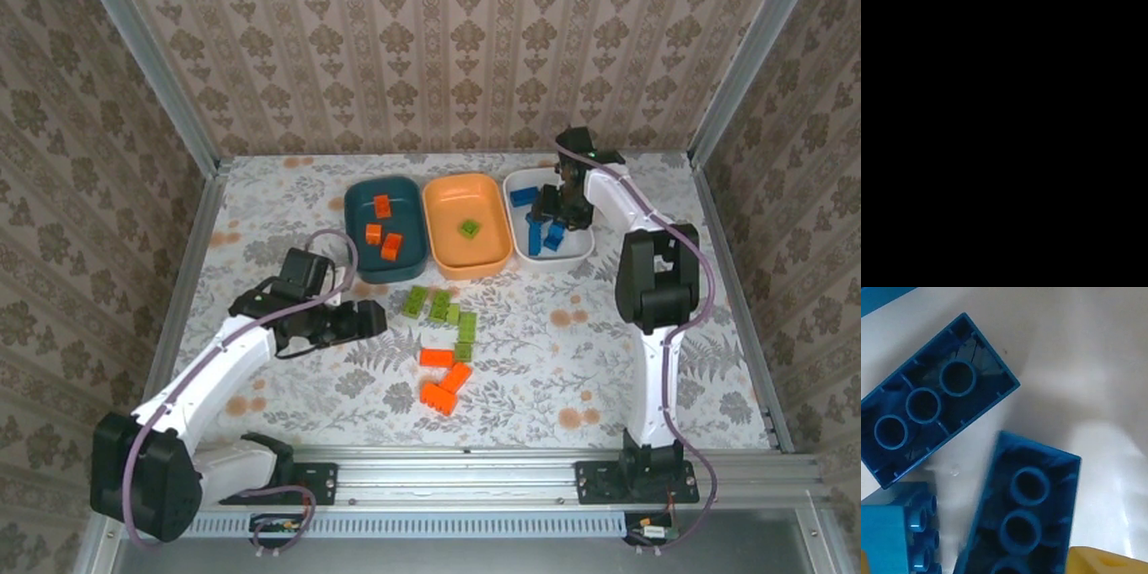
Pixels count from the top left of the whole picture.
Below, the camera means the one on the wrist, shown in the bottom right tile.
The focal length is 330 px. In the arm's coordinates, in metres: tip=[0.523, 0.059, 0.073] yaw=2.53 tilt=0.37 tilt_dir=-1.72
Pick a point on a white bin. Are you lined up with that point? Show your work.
White bin: pixel (1129, 362)
Where the gripper would land: (980, 522)
Error right in the image ≈ 0.056 m
Error up in the image ≈ 0.060 m
Image right, in the arm's axes = (cos(yaw), sin(yaw)) = (cos(2.53), sin(2.53)) = (-0.819, 0.574)
Image up, in the arm's axes = (-sin(yaw), cos(yaw)) = (-0.574, -0.819)
Move = error right × image right + error up × image up = 0.056 × (-0.819, 0.574) + 0.060 × (-0.574, -0.819) = (-0.080, -0.017) m
Goal = tip + move = (0.523, 0.059) + (-0.080, -0.017) = (0.443, 0.042) m
Distance to move = √((-0.080)² + (-0.017)²) = 0.082 m
Lined up (within 0.02 m)? 0.082 ≥ 0.02, so no
